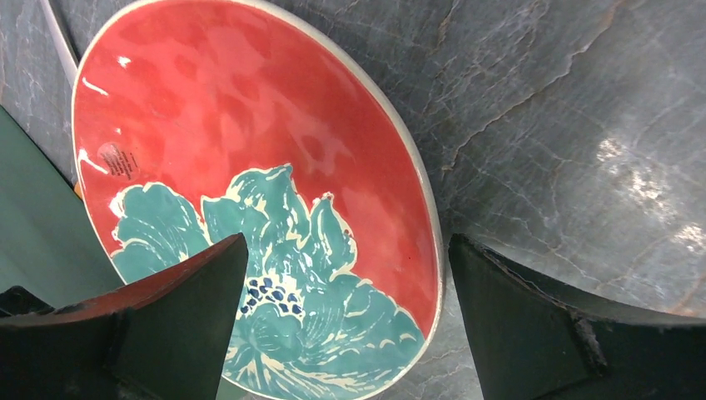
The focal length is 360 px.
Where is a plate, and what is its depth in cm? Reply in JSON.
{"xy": [241, 135], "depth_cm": 16.9}
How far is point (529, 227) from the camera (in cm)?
14.3
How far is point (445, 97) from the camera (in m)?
0.138
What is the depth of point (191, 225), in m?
0.211
